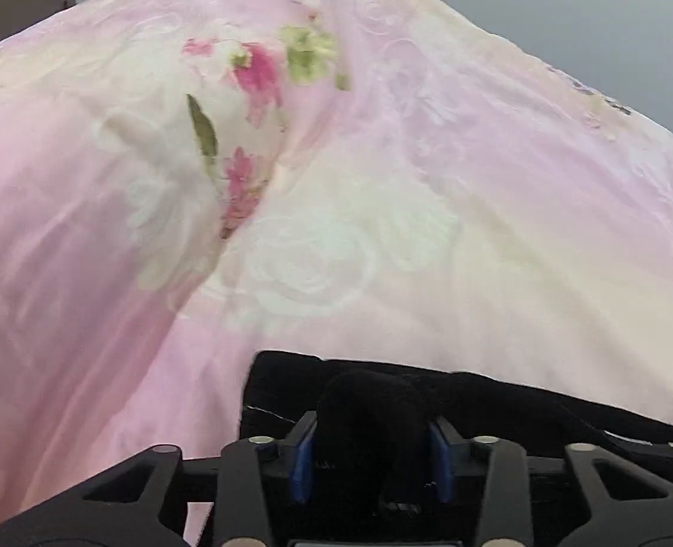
Operator: From where this photo was taken, how far away is the floral bedspread seen at (77, 277)?
Robot: Roughly 18.2 cm
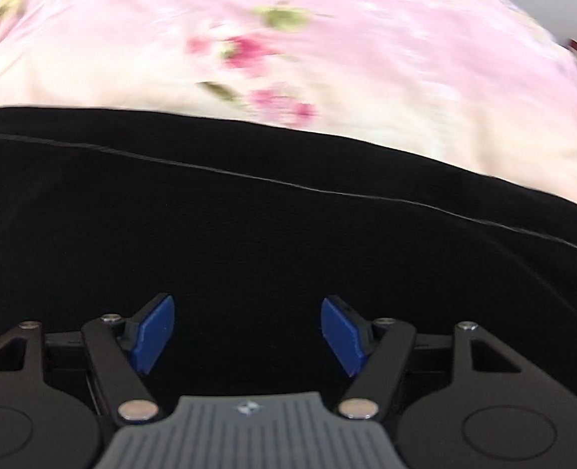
Operator: From where this photo was taken, how far away is the bed cover seen at (254, 26)?
Robot: Roughly 39.8 cm
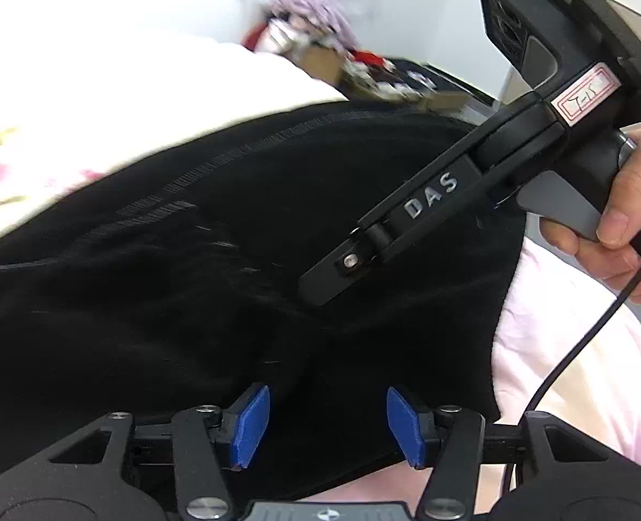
Operator: From where this photo was taken, how far away is point (314, 92)?
Robot: Roughly 46.9 cm
